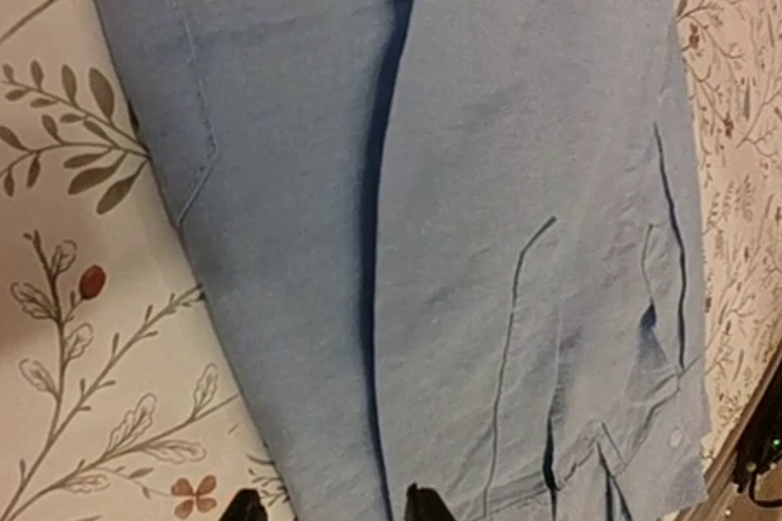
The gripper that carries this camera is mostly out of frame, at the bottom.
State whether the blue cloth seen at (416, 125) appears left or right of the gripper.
The blue cloth seen at (416, 125)? right.
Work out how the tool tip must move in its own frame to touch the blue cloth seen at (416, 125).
It's 0.9 inches right, 1.5 inches up and 3.7 inches forward in the gripper's frame.
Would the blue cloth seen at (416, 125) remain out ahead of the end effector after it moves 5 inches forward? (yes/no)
no
